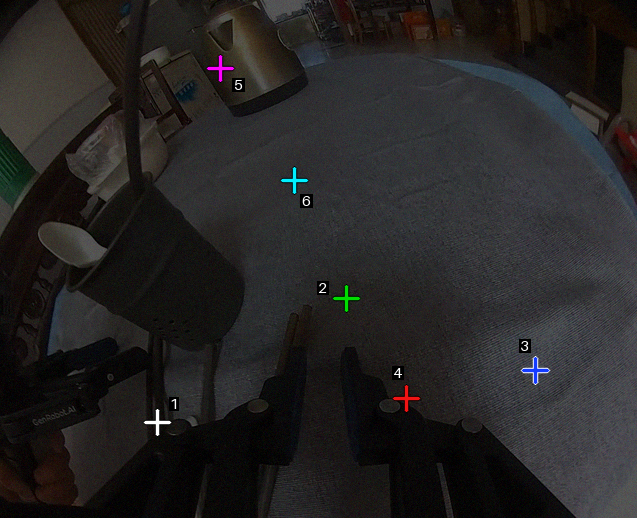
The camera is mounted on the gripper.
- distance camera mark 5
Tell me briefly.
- Depth: 0.351 meters.
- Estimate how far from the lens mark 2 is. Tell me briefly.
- It's 0.159 meters away.
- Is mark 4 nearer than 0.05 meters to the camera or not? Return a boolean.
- False
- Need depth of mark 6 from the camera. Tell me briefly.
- Around 0.245 meters.
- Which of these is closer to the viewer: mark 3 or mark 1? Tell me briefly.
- Mark 3 is nearer.
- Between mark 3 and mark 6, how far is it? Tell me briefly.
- It comes to 0.239 meters.
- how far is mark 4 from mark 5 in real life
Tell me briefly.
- 0.507 meters
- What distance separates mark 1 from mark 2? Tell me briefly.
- approx 0.167 meters
